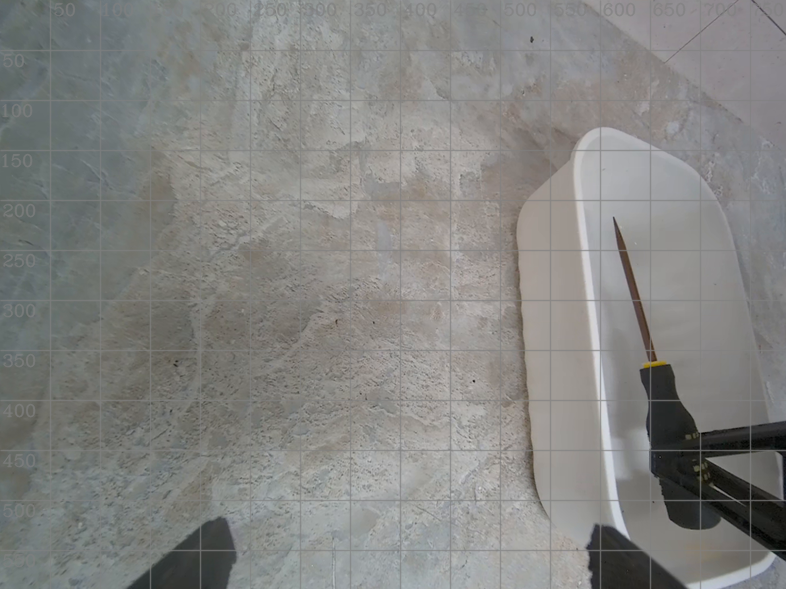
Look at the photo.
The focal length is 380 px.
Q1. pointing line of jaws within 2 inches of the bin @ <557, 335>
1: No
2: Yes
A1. 1

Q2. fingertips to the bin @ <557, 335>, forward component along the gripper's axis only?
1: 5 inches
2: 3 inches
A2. 1

